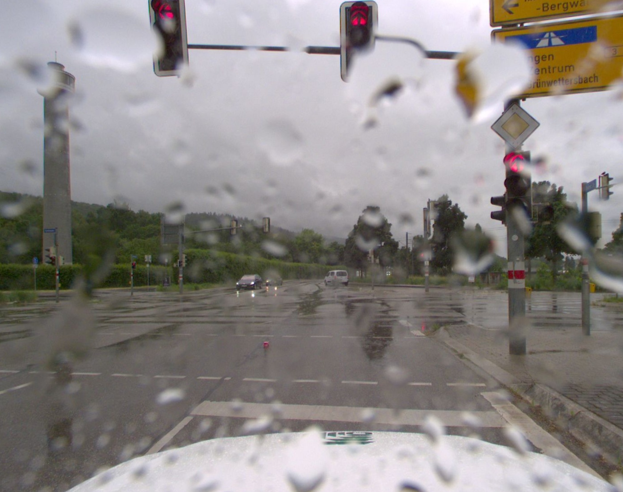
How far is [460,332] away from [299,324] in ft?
14.8

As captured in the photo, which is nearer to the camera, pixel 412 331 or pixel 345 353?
pixel 345 353

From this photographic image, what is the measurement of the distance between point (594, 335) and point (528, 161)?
4747mm

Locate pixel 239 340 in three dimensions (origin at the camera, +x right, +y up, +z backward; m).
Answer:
(-1.55, -2.05, -9.52)

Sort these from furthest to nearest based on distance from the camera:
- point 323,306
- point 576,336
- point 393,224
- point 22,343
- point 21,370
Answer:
point 393,224 → point 323,306 → point 22,343 → point 576,336 → point 21,370

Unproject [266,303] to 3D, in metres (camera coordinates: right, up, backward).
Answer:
(-2.16, -2.76, -21.22)

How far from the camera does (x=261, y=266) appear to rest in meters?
73.4

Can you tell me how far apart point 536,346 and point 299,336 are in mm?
4945

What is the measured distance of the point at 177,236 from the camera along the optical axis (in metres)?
39.9

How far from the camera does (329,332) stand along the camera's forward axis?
1030cm

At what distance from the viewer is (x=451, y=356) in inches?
286

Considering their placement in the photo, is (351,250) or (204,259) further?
(351,250)

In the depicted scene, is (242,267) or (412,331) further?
(242,267)

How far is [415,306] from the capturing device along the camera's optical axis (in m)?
17.5

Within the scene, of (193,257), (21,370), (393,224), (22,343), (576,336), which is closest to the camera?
(21,370)

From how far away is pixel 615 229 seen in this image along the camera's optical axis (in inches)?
1722

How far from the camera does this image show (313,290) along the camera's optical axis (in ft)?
117

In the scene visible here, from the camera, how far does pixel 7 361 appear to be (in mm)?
7808

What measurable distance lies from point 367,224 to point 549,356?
46.2m

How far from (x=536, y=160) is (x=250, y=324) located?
27.5 feet

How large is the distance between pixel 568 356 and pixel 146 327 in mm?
10466

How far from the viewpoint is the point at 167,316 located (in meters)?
15.0

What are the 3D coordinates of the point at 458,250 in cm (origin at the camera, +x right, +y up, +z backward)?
(1545, -45, -4482)
